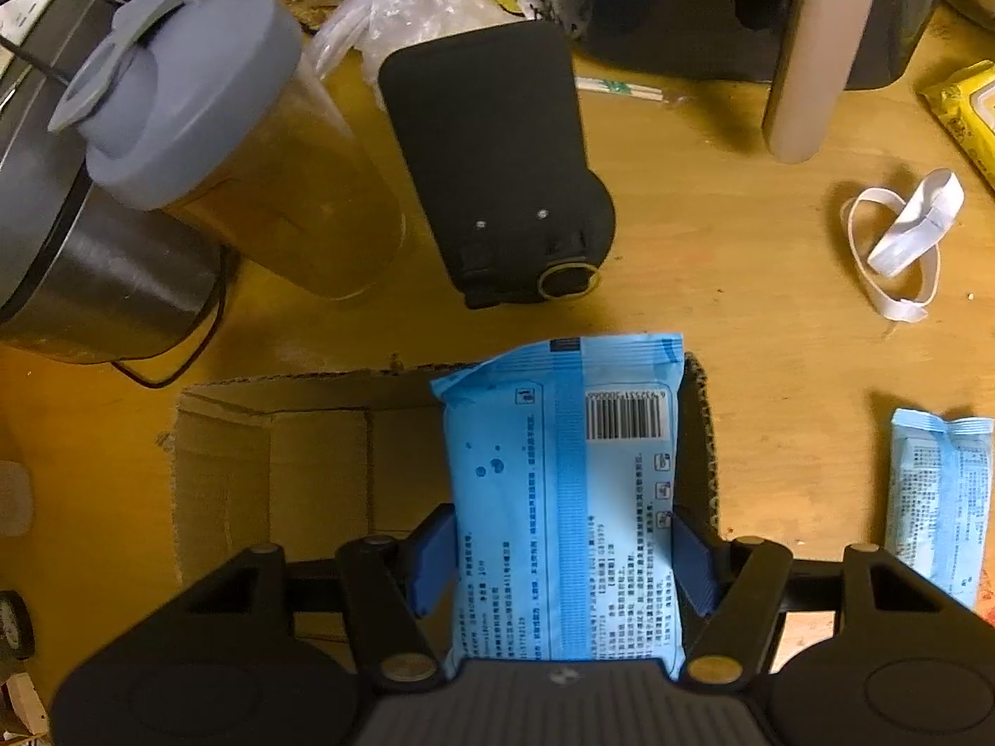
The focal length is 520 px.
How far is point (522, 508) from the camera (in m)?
0.131
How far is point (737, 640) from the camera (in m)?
0.061
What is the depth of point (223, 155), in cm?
12.5
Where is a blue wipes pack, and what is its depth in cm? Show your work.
Position in the image: (563, 500)
Endpoints: (453, 503), (673, 504)
Span in the image = √((673 - 453)² + (504 - 503)²) = 220 px
Physical span ≈ 5.7 cm
Depth = focal length · physical span / span in the image = 520 · 5.7 / 220 = 13.5 cm
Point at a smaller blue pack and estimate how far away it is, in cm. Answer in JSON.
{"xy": [940, 500], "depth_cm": 20.7}
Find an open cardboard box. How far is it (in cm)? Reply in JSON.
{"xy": [281, 457], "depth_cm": 26.0}
